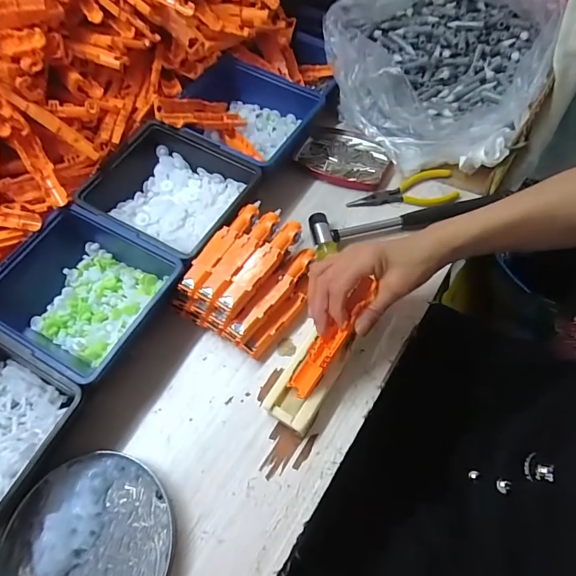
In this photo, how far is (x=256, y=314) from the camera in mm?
385

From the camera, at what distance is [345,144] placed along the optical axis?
1.764 feet

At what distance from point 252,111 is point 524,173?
38.3 centimetres

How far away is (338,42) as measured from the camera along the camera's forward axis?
524mm

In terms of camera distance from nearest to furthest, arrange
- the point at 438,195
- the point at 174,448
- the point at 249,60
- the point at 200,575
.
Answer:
the point at 200,575 < the point at 174,448 < the point at 438,195 < the point at 249,60

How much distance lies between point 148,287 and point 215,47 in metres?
0.338

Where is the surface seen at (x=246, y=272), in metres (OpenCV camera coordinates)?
(-0.040, -0.015, 0.389)

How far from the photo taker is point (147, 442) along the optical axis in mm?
370

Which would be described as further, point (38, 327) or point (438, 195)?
point (438, 195)

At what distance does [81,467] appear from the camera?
1.165 ft

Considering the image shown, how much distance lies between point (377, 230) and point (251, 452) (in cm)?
27.0

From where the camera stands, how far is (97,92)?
0.488 meters

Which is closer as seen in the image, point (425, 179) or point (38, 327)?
point (38, 327)

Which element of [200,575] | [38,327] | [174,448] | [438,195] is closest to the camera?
[200,575]

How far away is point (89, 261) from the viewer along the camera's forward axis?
1.505 feet

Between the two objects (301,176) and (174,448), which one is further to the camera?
(301,176)

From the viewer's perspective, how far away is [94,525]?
13.34 inches

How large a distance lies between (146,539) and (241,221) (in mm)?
304

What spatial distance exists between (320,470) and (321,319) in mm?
130

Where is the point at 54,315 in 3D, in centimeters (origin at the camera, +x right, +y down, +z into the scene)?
(-25.0, 2.9, 42.5)

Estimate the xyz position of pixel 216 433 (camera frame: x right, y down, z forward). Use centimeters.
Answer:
(-6.6, 13.5, 36.9)

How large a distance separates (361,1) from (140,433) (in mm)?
596

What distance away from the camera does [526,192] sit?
358 millimetres
